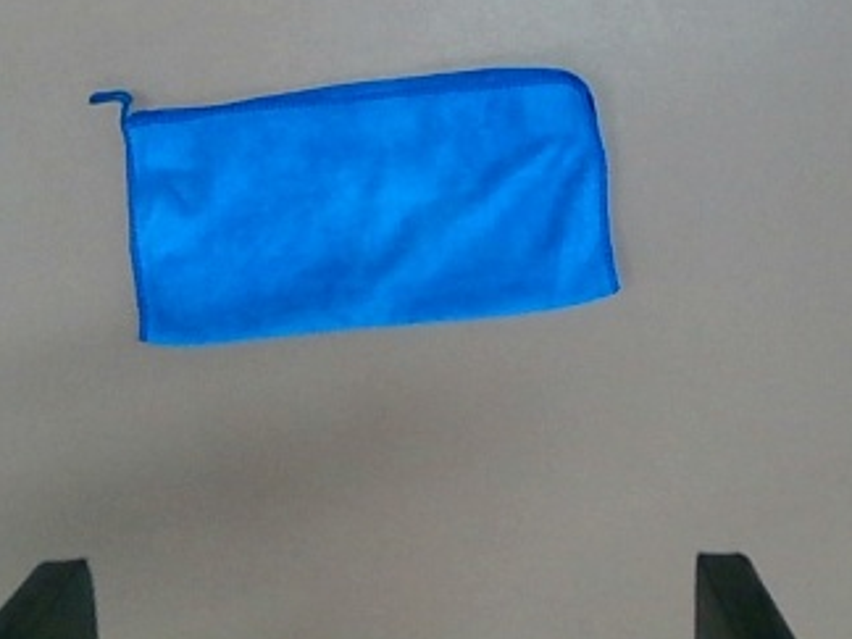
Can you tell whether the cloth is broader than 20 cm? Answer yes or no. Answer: no
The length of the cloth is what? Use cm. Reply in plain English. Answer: A ruler laid along the cloth would read about 29.4 cm.
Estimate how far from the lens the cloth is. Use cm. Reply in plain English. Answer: The camera is separated from the cloth by 62.7 cm.
